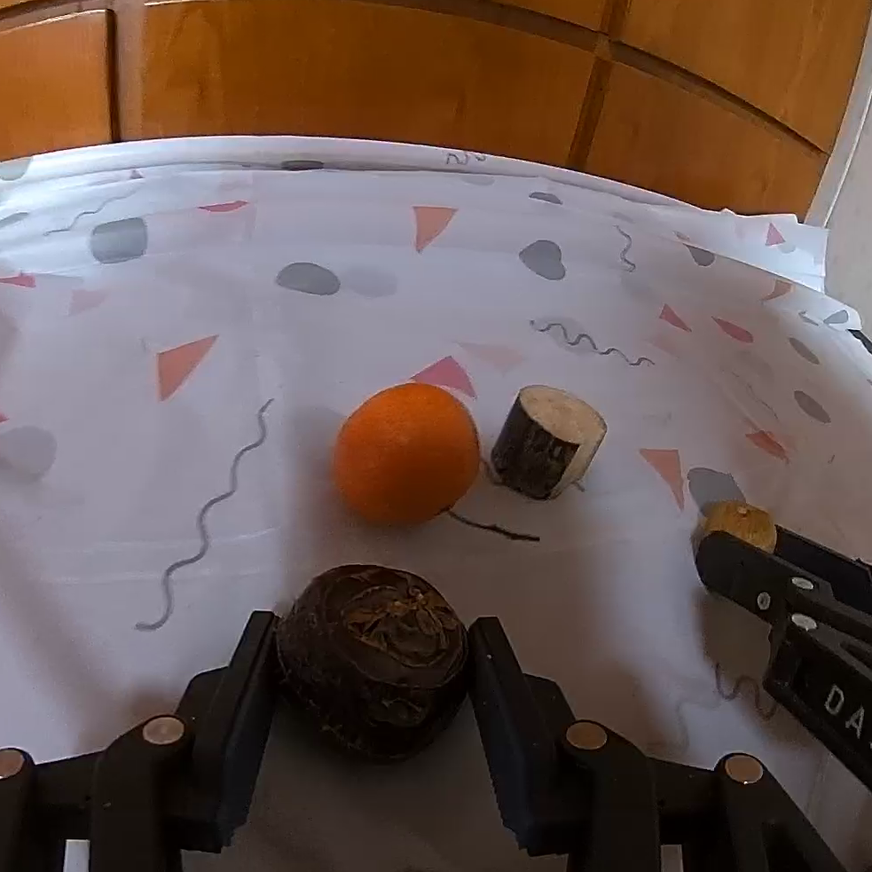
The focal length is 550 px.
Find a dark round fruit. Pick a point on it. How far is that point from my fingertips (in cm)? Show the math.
Where the fingertips would meet: at (369, 625), depth ≈ 13.1 cm
Dark round fruit: at (369, 640), depth ≈ 10.3 cm
Forward = object depth − fingertip depth = 10.3 − 13.1 = -2.8 cm
Right of the fingertips ≈ 0.0 cm
Down from the fingertips ≈ -0.4 cm
Straight-line distance = √(forward² + right² + down²) = √((-2.8)² + 0.0² + (-0.4)²) = 2.8 cm
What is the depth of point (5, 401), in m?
0.166
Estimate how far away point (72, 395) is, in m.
0.174
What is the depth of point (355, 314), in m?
0.233
